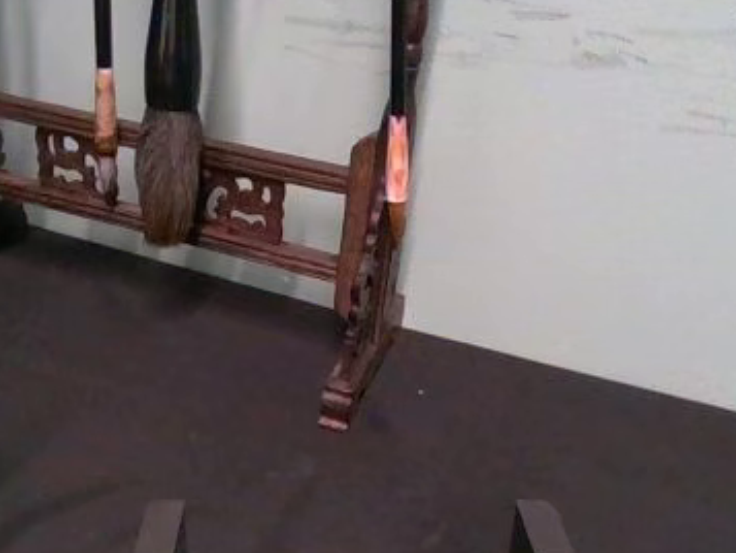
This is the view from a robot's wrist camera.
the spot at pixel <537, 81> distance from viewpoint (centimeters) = 37.5
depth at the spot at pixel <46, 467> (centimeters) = 32.8
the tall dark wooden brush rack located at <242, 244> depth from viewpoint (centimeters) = 39.5
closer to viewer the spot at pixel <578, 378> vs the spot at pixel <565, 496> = spot at pixel <565, 496>
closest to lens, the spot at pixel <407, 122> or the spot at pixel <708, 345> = spot at pixel <407, 122>
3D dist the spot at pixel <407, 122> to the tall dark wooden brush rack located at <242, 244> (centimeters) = 10.6
